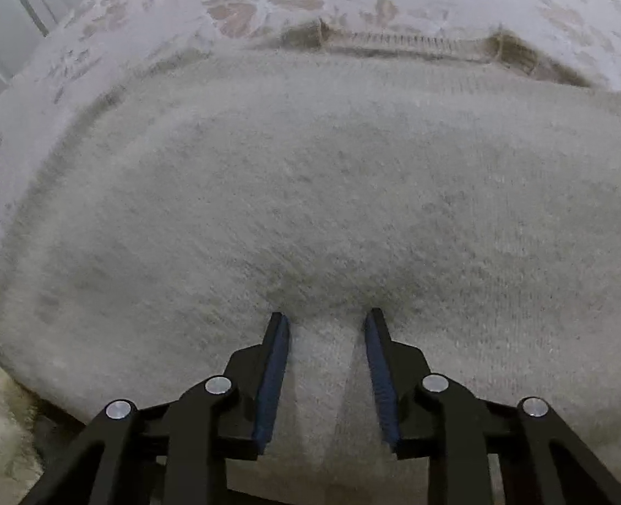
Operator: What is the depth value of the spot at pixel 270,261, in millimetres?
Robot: Approximately 127 mm.
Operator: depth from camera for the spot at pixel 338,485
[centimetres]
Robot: 10.3 cm, roughly.
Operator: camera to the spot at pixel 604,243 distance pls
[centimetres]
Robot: Close to 10.5 cm.
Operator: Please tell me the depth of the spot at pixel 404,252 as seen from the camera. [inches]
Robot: The camera is 4.8 in from the spot at pixel 404,252.
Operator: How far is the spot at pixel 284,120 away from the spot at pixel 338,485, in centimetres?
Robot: Somewhere around 15.8 cm.
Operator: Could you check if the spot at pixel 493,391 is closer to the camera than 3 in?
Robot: nope
